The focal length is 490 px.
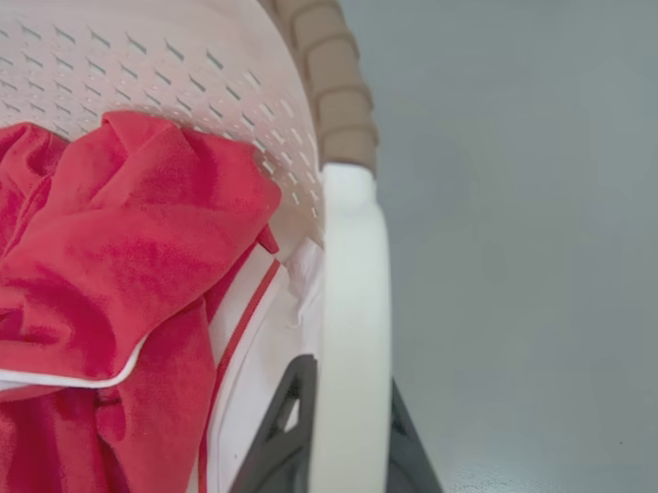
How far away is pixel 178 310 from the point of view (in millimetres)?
160

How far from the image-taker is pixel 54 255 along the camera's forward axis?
15.1 centimetres

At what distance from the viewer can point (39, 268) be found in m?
0.15

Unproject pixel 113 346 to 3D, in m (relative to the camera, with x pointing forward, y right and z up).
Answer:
(0.155, -0.070, -0.033)

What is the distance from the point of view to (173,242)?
160mm

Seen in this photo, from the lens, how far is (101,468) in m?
0.16

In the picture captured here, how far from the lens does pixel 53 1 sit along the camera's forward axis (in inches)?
6.34

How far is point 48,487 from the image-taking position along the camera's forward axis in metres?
0.15

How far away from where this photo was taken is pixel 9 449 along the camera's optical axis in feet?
0.47

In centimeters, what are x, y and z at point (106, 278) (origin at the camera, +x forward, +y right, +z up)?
(15.4, -7.1, -1.1)

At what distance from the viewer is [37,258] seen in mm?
151

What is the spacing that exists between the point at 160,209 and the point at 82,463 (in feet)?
0.29

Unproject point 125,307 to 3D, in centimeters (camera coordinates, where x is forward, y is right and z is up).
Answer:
(15.3, -6.5, -2.0)
